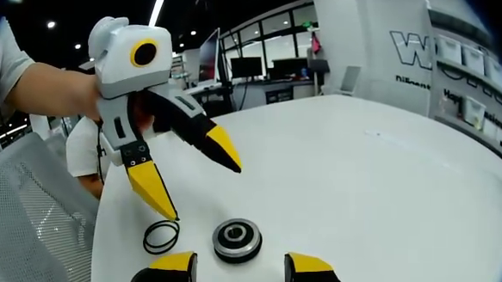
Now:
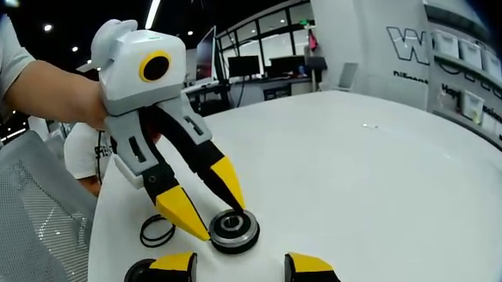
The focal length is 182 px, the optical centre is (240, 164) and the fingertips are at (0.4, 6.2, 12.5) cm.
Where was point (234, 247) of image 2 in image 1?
[237, 257]
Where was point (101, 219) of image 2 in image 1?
[103, 221]
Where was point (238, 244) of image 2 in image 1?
[241, 254]
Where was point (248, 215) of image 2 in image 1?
[251, 226]
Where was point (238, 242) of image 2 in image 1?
[241, 252]
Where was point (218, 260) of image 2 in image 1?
[221, 269]
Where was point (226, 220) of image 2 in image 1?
[229, 230]
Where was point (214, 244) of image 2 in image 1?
[218, 253]
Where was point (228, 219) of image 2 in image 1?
[231, 229]
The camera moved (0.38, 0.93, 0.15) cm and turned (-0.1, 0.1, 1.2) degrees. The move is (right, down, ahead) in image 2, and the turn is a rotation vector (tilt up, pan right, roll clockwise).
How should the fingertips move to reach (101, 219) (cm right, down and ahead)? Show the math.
Same point in image 1: (103, 221)
Lens distortion: too large to triangulate
Estimated depth ~ 19.4 cm
Right of the camera ~ -19.8 cm
Down from the camera ~ 7.9 cm
Offset = (right, down, depth) - fingertips = (-19.8, 7.9, 19.4) - (0.4, 6.2, 12.5) = (-20.2, 1.7, 6.9) cm
Between the fingers? no
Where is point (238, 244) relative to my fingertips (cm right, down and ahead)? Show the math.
Same point in image 1: (241, 254)
Lens distortion: too large to triangulate
Estimated depth ~ 13.3 cm
Right of the camera ~ -0.2 cm
Down from the camera ~ 6.3 cm
Offset = (right, down, depth) - fingertips = (-0.2, 6.3, 13.3) - (0.4, 6.2, 12.5) = (-0.6, 0.1, 0.8) cm
Between the fingers? maybe
